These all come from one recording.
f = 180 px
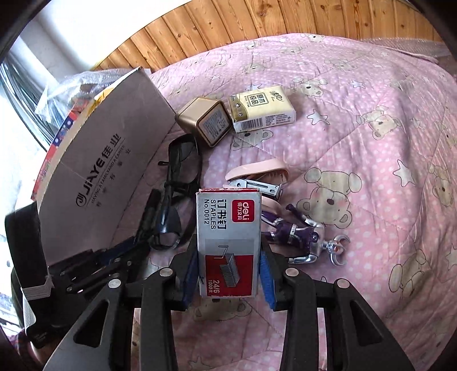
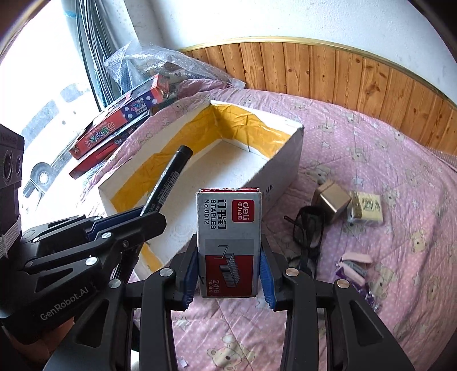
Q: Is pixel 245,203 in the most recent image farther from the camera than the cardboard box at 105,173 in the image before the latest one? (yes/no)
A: No
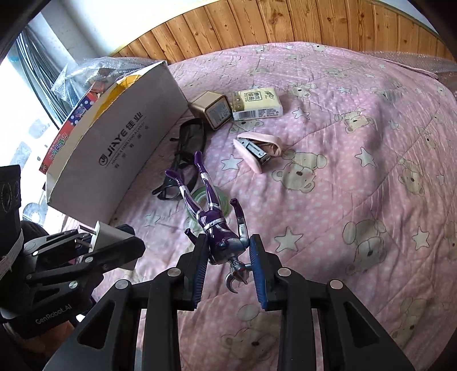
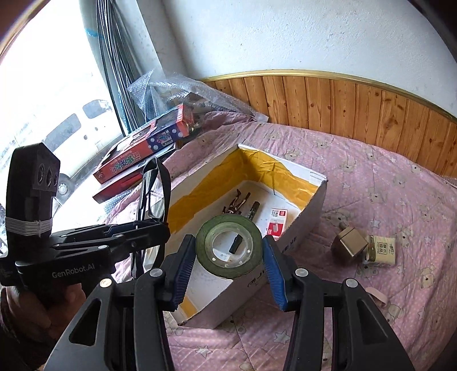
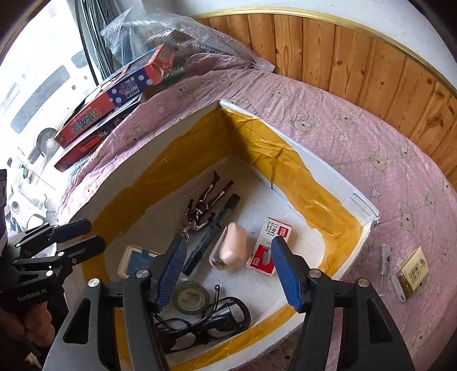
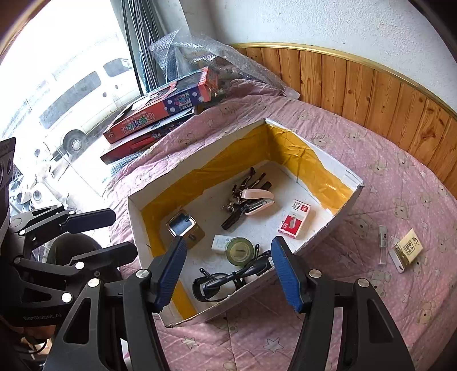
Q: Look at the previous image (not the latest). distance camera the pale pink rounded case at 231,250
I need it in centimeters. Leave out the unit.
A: 20.3
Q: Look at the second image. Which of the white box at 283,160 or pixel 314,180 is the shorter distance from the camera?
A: white box at 283,160
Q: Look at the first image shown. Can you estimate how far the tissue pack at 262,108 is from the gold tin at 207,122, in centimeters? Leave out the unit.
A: 6.5
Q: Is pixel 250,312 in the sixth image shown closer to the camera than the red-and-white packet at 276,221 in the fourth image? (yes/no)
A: Yes
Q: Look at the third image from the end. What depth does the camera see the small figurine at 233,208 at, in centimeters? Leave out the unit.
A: 40.9
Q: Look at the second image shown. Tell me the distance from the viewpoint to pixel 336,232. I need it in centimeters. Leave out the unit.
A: 25.1
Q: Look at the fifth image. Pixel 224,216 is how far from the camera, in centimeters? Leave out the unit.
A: 24.7
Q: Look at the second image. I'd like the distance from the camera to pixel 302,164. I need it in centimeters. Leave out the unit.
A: 35.2
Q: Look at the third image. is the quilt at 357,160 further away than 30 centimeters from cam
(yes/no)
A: No
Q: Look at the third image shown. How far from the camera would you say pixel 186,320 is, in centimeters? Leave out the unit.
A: 14.5
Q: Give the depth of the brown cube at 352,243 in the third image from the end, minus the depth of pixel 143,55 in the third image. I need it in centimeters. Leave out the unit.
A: -33.7
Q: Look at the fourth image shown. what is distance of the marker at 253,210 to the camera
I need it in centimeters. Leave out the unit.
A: 39.1
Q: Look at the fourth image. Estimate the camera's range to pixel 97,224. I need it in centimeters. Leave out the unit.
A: 53.9
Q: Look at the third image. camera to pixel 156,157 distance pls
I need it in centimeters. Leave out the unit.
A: 28.8
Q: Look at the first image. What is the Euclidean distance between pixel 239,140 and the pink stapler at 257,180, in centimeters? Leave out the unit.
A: 7.3
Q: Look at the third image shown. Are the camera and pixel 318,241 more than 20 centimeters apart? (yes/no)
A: No
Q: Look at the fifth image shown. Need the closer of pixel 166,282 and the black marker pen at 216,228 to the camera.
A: pixel 166,282
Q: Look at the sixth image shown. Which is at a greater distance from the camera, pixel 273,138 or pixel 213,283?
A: pixel 273,138
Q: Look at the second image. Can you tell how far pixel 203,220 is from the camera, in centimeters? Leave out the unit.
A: 10.0
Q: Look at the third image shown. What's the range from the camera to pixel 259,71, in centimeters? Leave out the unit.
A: 33.0
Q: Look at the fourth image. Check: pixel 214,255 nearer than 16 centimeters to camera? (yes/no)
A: Yes
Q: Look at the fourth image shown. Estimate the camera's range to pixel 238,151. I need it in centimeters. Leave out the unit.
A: 40.5
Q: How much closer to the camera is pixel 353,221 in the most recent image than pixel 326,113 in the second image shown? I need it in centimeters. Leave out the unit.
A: 17.9
